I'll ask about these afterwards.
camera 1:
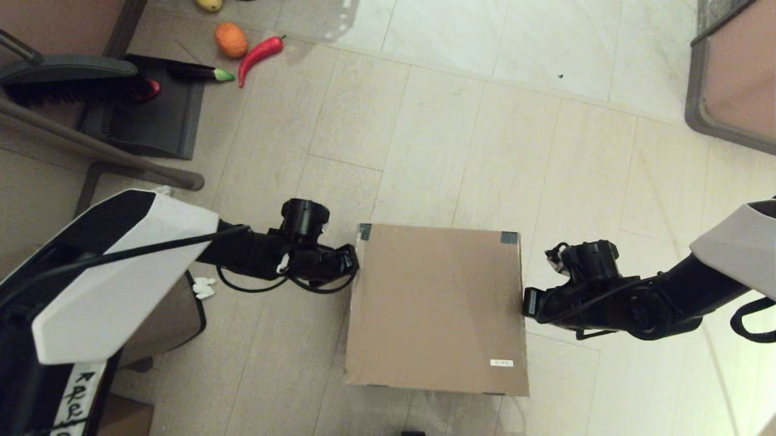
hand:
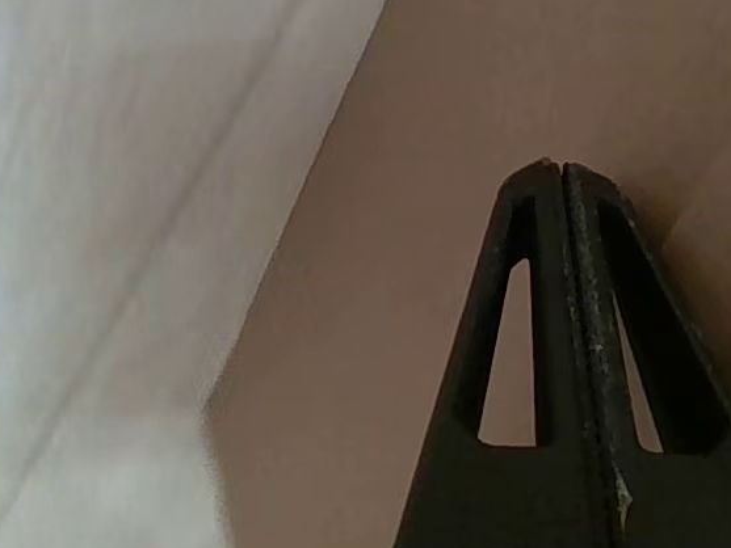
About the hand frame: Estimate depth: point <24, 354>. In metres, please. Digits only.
0.250
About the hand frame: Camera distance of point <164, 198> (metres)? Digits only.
0.219
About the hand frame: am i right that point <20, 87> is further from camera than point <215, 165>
no
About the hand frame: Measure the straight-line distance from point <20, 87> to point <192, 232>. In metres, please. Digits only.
0.065
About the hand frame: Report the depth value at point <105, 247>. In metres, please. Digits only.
0.225
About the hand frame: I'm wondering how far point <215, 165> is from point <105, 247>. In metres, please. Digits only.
0.036
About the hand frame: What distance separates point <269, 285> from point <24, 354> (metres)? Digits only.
0.068
